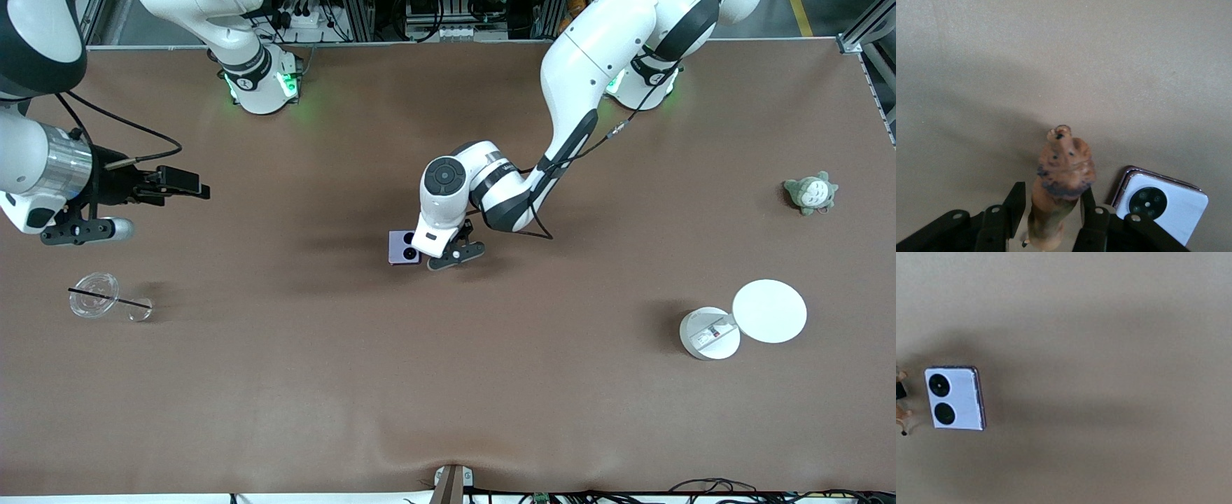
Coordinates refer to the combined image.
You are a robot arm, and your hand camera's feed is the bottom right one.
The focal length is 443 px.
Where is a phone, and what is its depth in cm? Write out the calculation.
Position in the image: (954, 398)
Opposite edges: (950, 366), (959, 428)
Size in pixels = sqrt((959 - 950)^2 + (428 - 366)^2) = 63 px
Actual size: about 8.4 cm
Depth = focal length * actual size / size in pixels = 443 * 8.4 / 63 = 59.1 cm
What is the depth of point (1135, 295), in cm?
49.0
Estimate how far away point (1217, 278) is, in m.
0.462
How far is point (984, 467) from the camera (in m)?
0.626
